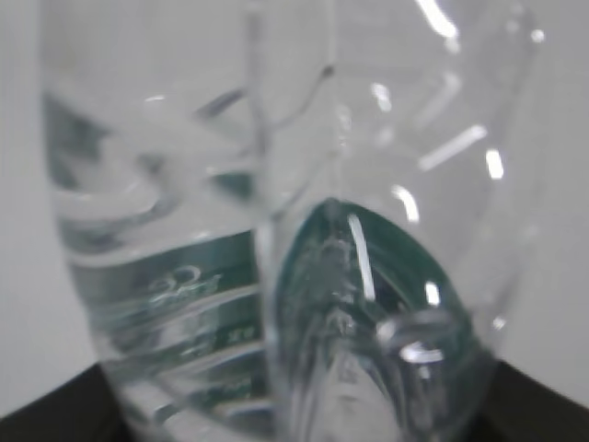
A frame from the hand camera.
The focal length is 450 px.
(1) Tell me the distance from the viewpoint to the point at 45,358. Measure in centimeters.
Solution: Somewhere near 30.9 centimeters.
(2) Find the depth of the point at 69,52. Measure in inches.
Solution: Close to 12.4 inches.
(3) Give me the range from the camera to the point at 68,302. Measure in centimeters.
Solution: That's 33.3 centimeters.
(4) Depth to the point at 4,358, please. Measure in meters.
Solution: That's 0.273 meters.
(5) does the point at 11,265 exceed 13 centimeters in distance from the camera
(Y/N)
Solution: Y.
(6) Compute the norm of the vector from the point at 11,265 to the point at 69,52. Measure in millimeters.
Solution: My estimate is 148 millimeters.
